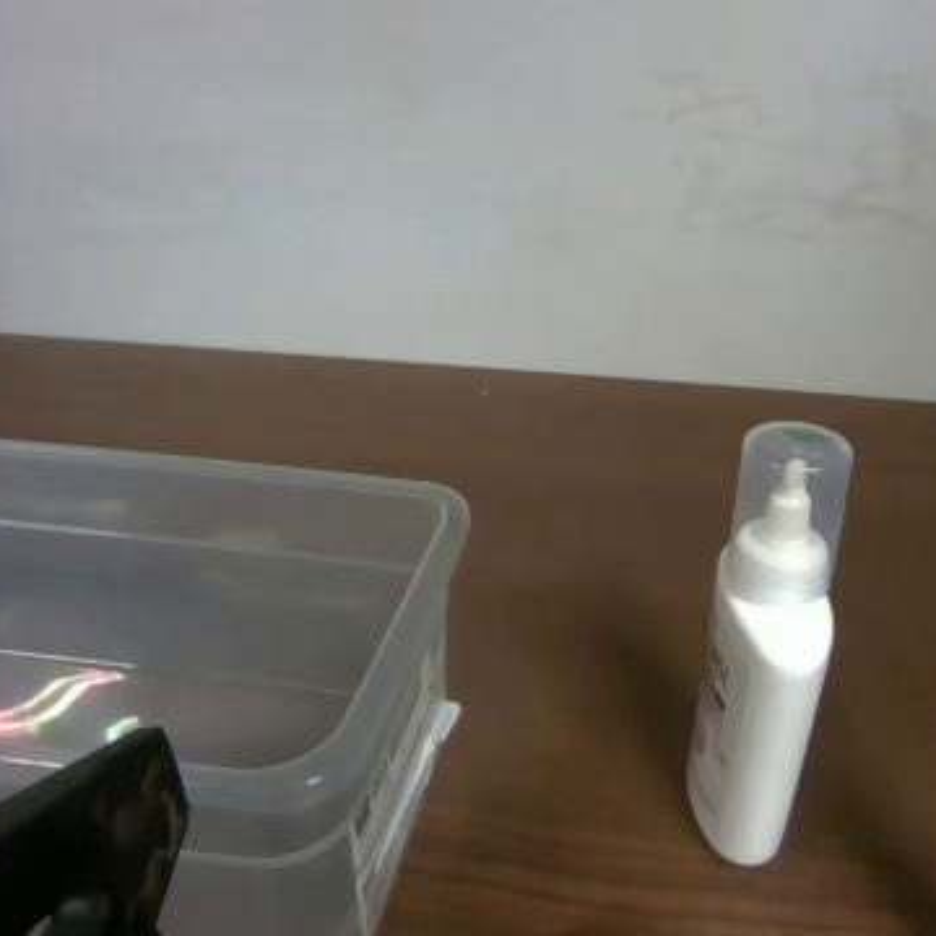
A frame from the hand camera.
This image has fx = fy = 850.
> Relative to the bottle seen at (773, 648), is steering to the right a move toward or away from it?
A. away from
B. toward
B. toward
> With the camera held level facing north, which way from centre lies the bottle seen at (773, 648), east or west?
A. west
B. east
B. east
